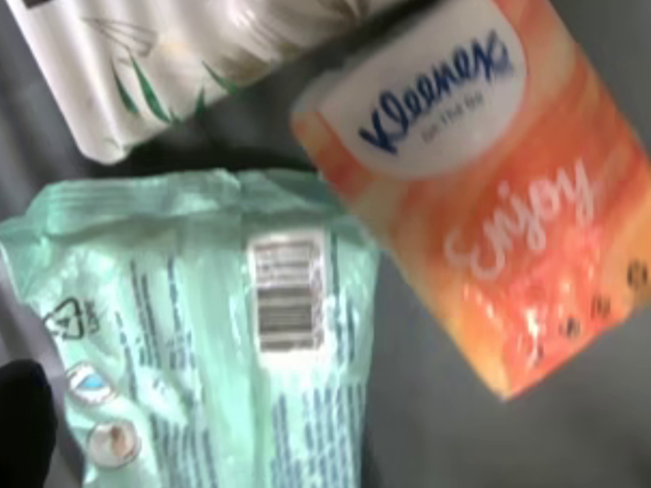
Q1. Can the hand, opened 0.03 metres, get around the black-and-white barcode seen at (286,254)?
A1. Yes

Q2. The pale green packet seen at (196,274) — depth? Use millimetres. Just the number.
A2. 146

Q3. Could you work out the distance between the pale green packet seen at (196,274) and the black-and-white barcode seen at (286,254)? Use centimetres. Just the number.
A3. 1.9

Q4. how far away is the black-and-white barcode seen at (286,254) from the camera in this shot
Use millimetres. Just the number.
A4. 147

